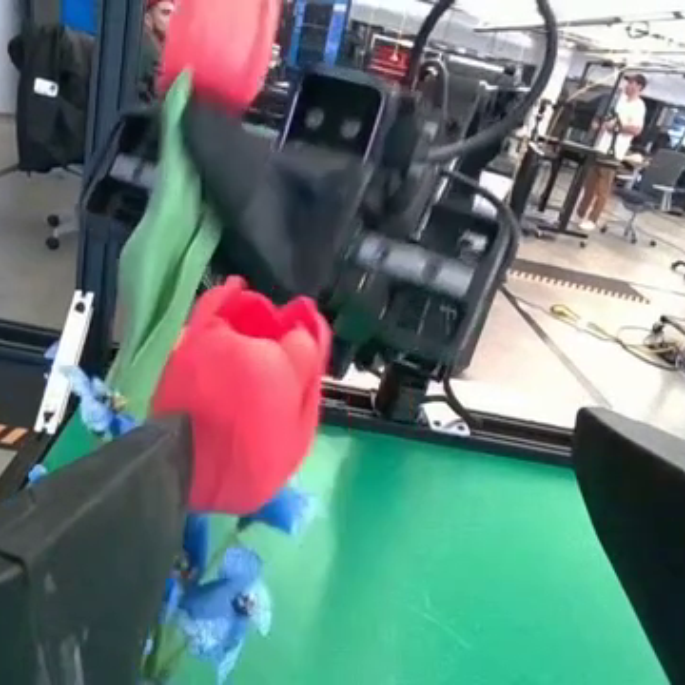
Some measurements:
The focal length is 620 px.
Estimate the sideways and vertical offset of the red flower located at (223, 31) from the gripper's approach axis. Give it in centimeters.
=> Left by 3.6 cm / up by 7.6 cm
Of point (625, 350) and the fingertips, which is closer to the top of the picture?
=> Point (625, 350)
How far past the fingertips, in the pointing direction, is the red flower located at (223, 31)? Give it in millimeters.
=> 95 mm
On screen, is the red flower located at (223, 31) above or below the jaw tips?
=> Above
